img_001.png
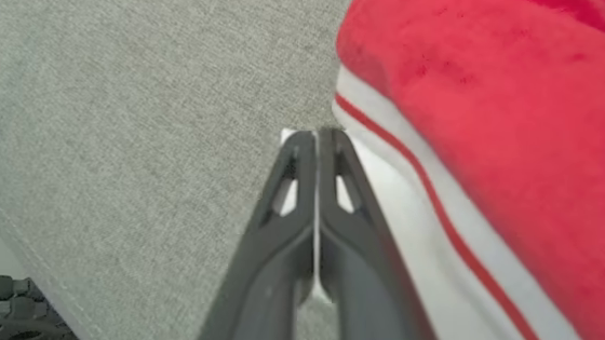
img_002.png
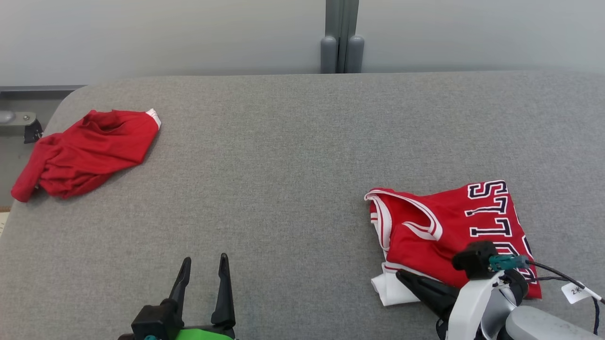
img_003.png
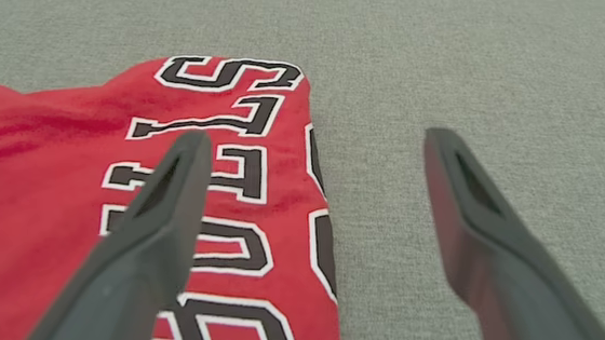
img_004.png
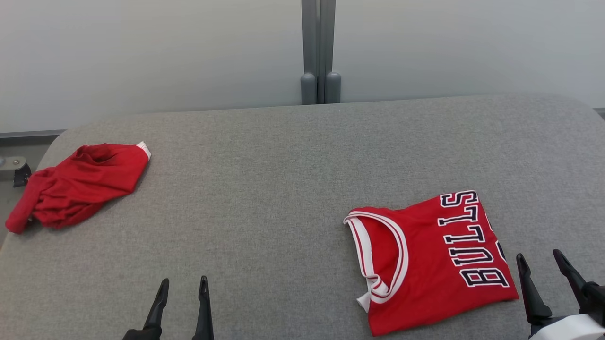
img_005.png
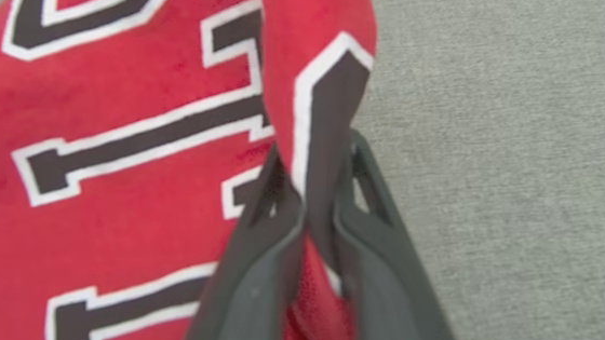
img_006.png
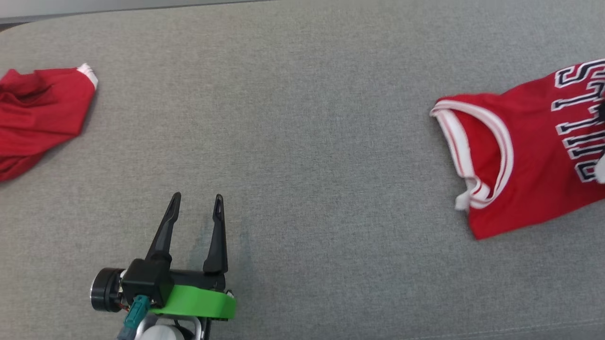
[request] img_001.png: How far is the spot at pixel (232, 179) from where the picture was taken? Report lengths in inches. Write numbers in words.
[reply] Seven inches
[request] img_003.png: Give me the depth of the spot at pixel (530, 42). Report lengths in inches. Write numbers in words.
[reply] Fifteen inches
